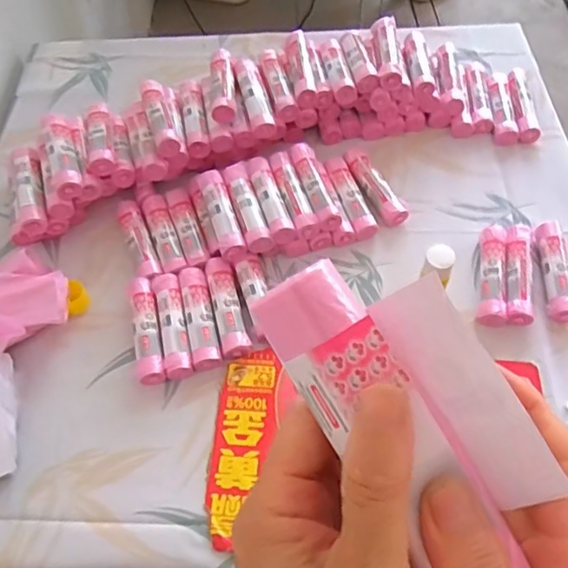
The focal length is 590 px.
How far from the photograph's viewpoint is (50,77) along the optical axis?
0.846 metres

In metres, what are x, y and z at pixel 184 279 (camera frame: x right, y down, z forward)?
(-0.109, -0.005, 0.643)

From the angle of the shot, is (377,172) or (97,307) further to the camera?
(377,172)

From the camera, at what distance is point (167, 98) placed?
28.22 inches

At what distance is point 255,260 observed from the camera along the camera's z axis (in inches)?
25.74

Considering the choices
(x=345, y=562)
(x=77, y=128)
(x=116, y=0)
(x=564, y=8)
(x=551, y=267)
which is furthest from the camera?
(x=564, y=8)

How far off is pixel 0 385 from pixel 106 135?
30.7 centimetres

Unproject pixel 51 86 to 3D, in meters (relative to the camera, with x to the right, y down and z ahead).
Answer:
(-0.333, -0.283, 0.840)

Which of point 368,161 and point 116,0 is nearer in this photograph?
point 368,161

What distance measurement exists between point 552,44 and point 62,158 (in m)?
1.280

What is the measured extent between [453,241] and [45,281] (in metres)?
0.454

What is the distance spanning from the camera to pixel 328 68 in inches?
29.18

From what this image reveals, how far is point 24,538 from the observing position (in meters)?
0.518

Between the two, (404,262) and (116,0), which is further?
(116,0)

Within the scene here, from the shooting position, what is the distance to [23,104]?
82.3 centimetres

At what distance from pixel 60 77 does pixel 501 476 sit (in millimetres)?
847

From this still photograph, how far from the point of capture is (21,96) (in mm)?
829

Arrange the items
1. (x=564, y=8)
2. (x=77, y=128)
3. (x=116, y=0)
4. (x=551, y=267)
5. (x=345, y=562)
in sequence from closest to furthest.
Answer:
1. (x=345, y=562)
2. (x=551, y=267)
3. (x=77, y=128)
4. (x=116, y=0)
5. (x=564, y=8)

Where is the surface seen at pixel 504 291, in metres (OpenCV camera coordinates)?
(0.233, 0.008, 0.619)

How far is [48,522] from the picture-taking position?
1.719ft

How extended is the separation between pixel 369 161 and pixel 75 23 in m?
0.700

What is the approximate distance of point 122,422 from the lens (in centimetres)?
56.9

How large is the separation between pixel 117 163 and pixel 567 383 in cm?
53.7
